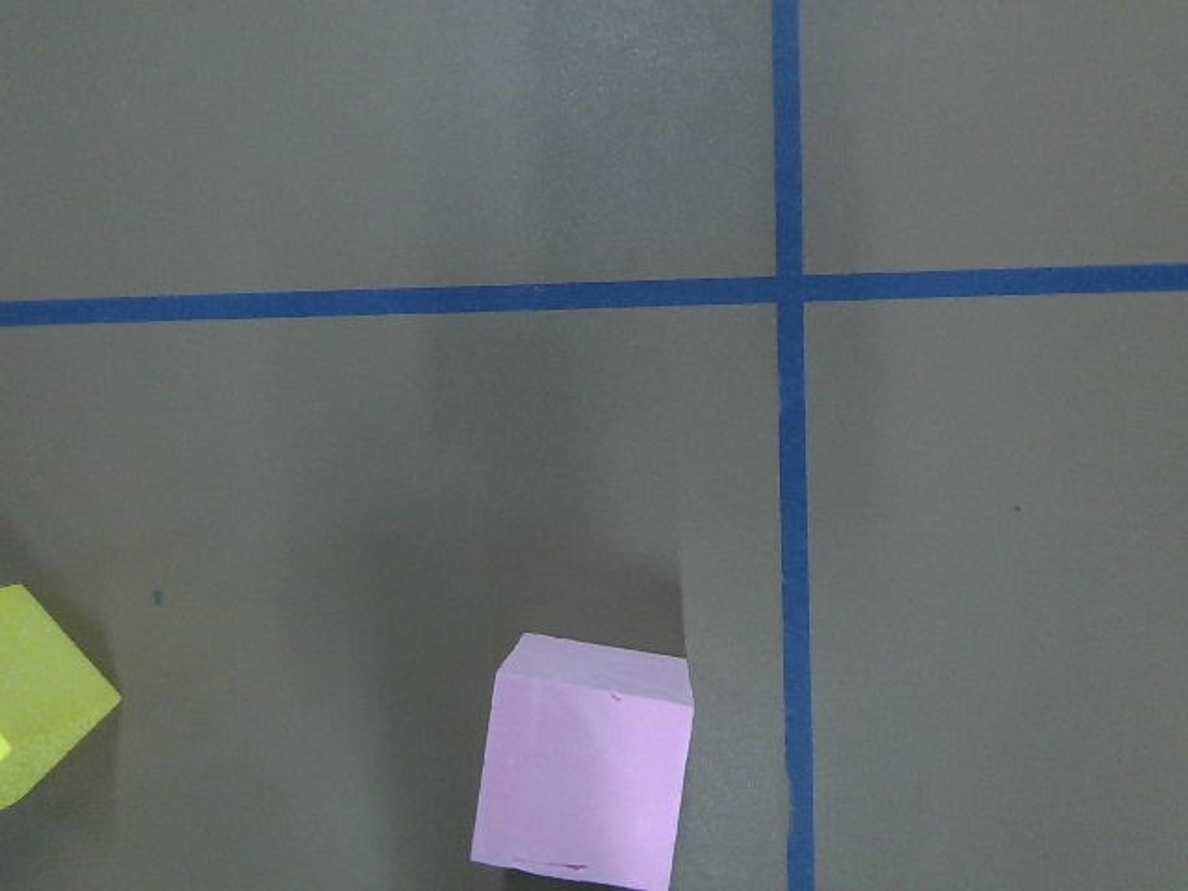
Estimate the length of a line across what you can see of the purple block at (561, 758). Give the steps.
Physical size: about 6.1 cm
Endpoints: (487, 748), (682, 776)
Size in the image = sqrt((682 - 487)^2 + (776 - 748)^2) = 197 px
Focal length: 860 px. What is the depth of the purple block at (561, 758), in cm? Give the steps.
Distance = focal length * physical size / size in the image = 860 * 6.1 / 197 = 26.6 cm
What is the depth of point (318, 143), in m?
0.331
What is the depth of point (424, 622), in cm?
33.0
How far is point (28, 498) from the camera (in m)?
0.341
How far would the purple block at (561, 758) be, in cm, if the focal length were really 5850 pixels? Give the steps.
Distance = focal length * physical size / size in the image = 5850 * 6.1 / 197 = 181.1 cm
